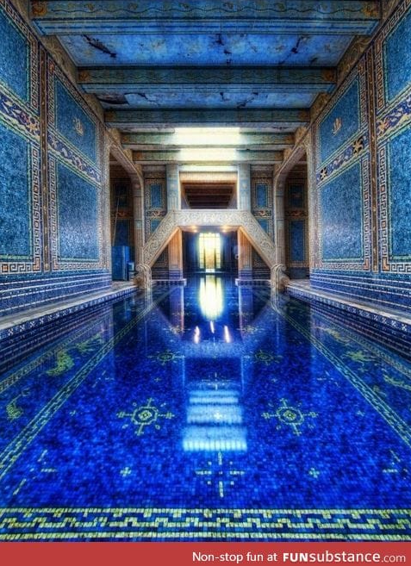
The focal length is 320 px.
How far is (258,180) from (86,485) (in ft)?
39.7

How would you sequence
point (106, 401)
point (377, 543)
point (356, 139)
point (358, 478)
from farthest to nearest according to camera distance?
point (356, 139)
point (106, 401)
point (358, 478)
point (377, 543)

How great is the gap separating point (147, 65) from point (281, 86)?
2.63 meters

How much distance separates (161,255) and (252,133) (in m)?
5.71

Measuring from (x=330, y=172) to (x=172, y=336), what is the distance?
5240 mm

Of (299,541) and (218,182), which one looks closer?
(299,541)

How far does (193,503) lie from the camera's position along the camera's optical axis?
1.15m

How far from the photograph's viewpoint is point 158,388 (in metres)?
2.16

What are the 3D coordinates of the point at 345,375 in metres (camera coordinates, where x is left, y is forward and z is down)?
(-1.04, 2.34, 0.68)

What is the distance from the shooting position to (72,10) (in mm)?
4534

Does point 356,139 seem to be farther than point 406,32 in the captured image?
Yes

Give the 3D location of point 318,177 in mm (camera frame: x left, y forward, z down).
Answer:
(-2673, 7465, -2489)

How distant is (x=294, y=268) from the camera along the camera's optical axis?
40.9 feet

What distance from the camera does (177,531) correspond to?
40.6 inches

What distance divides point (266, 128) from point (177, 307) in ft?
19.9

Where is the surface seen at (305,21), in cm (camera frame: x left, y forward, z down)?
(-145, 457, -380)

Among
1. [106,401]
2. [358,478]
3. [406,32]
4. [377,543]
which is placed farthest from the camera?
[406,32]

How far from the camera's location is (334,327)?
3.98m

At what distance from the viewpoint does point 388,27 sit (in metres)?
4.43

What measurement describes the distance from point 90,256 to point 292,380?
5.76 metres

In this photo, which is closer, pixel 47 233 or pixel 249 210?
pixel 47 233

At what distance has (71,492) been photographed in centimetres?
120

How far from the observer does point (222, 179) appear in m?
11.9
